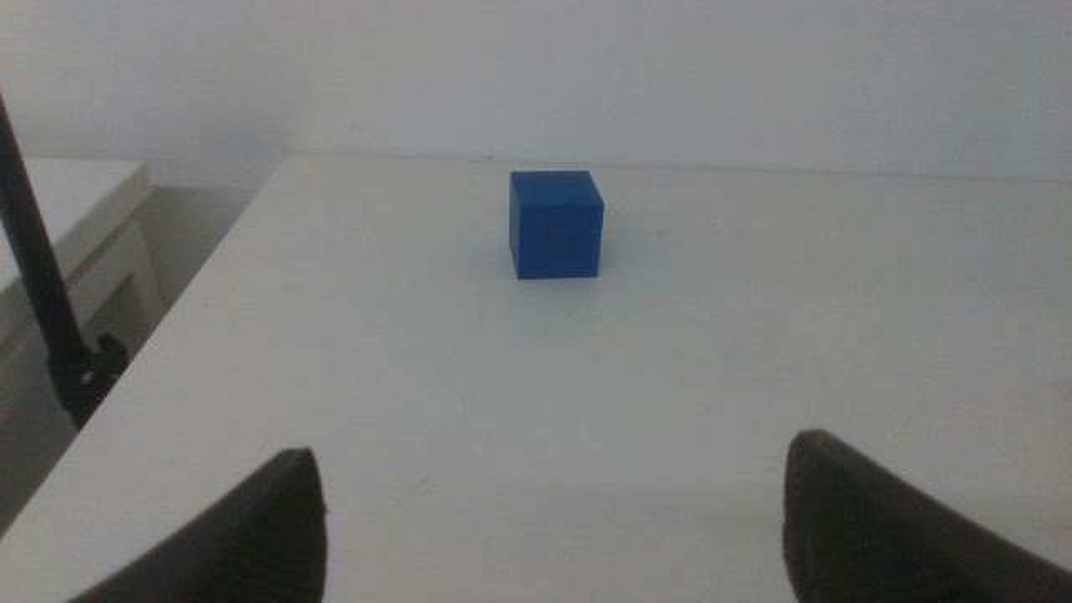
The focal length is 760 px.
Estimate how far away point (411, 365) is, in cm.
39.9
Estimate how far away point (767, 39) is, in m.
0.57
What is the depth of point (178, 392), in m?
0.38
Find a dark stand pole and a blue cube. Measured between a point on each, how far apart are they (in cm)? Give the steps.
Dark stand pole: at (41, 287), depth ≈ 43.4 cm
Blue cube: at (556, 225), depth ≈ 45.0 cm
Gap in the image plane ≈ 29.7 cm
Depth gap = 45.0 − 43.4 = 1.6 cm
Total distance = √(gap in the image plane² + depth gap²) = √(29.7² + 1.6²) = 29.7 cm
